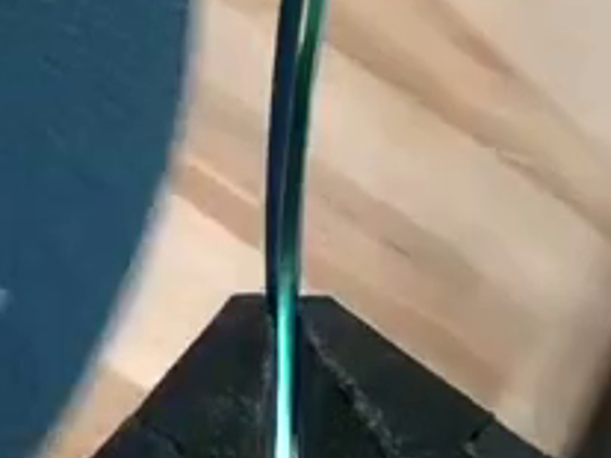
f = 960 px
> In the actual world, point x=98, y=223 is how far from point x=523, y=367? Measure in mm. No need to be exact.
approx 141 mm
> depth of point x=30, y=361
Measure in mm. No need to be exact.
217 mm.
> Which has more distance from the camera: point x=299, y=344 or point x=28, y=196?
Point x=28, y=196 is further.
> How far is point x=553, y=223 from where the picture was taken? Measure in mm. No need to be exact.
301 mm from the camera.
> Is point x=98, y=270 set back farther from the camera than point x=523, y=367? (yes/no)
no
